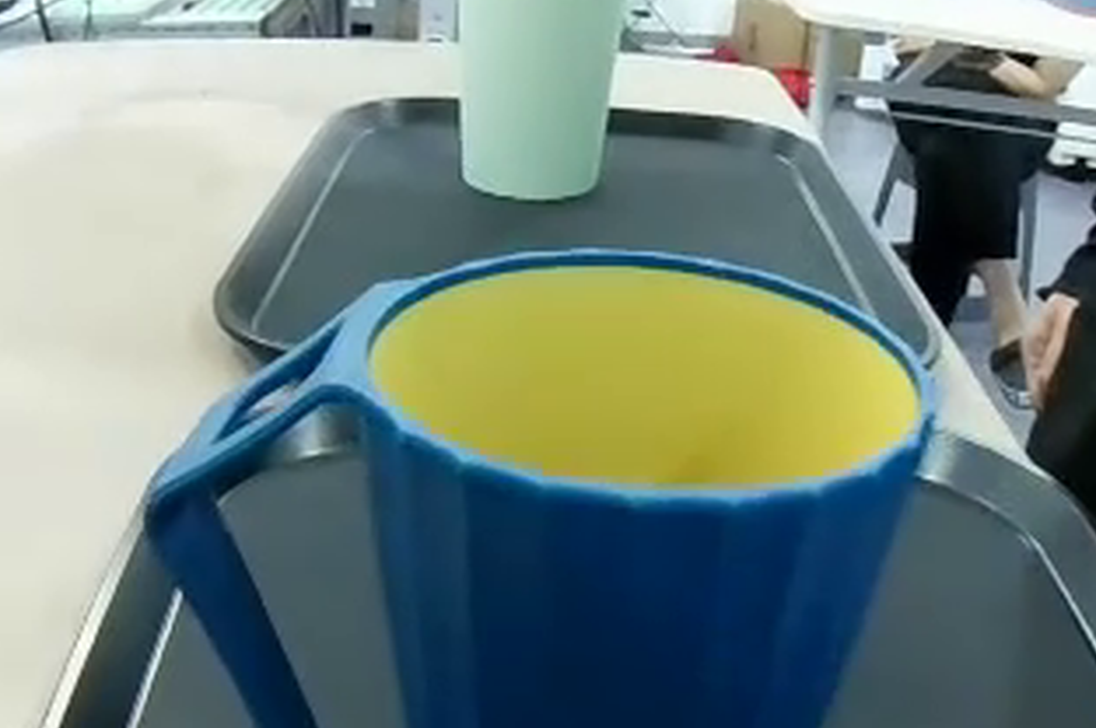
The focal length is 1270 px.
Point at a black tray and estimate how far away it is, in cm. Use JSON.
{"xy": [379, 211], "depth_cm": 55.3}
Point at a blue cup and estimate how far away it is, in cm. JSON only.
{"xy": [621, 439], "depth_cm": 19.9}
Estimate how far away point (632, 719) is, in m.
0.156
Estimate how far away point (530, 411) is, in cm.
19.3
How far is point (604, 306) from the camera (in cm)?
19.1
